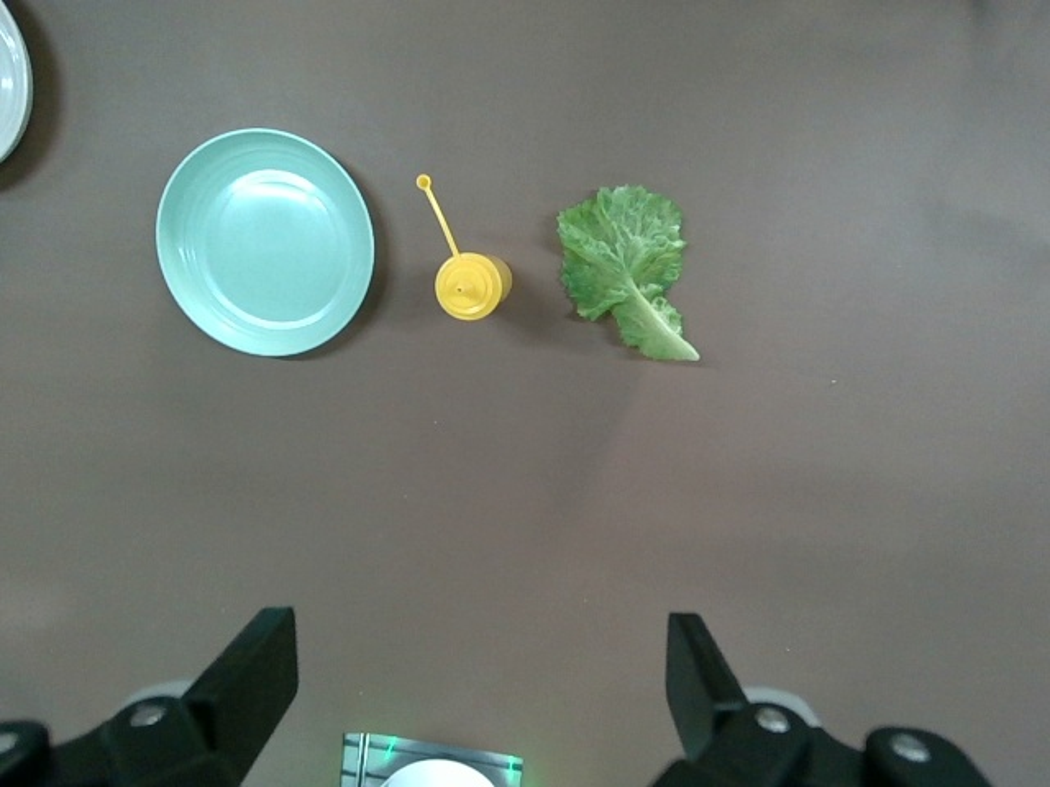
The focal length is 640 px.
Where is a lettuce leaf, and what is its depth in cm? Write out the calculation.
Position in the image: (620, 241)
Opposite edges: (614, 188), (633, 346)
Span in pixels = sqrt((633 - 614)**2 + (346 - 188)**2) = 159 px
Real span ~ 14.1 cm
Distance from the camera = focal length * real span / span in pixels = 640 * 14.1 / 159 = 56.8 cm
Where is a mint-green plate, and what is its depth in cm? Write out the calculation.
Position in the image: (264, 225)
Opposite edges: (264, 130), (264, 354)
Span in pixels = 354 - 130 = 224 px
Real span ~ 19.8 cm
Distance from the camera = focal length * real span / span in pixels = 640 * 19.8 / 224 = 56.6 cm
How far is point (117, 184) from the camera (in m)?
0.584
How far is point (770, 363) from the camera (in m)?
0.595
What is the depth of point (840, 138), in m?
0.555
